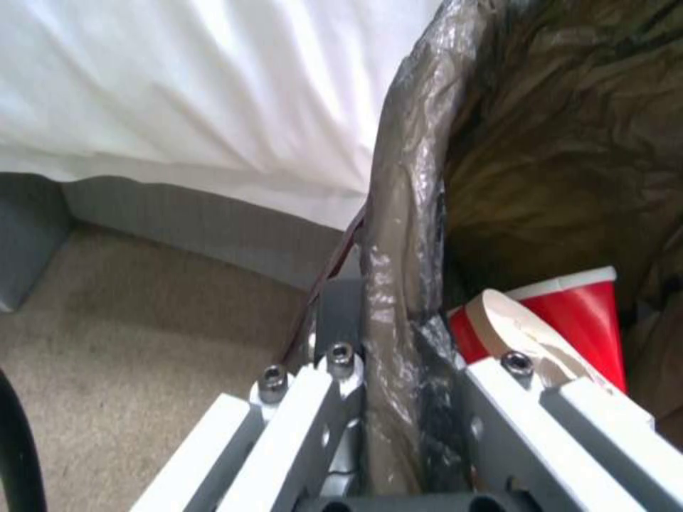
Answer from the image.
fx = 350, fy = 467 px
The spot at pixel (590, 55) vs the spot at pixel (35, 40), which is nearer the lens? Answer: spot at pixel (590, 55)
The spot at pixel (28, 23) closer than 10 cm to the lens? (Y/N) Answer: N.
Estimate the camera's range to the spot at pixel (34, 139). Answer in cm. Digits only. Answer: 34.8
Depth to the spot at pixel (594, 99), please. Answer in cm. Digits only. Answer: 17.4
